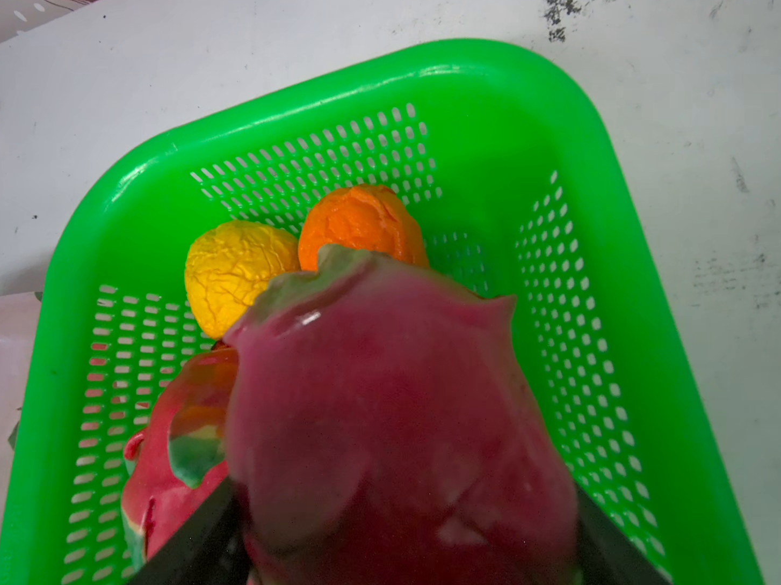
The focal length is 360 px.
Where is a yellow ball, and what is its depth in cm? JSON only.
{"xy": [244, 252], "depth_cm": 19.7}
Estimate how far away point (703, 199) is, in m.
0.208
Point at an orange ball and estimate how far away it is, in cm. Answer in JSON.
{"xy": [359, 218], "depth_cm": 17.9}
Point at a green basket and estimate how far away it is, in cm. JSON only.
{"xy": [462, 122], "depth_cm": 17.7}
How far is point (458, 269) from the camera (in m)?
0.231
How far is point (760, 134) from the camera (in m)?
0.209
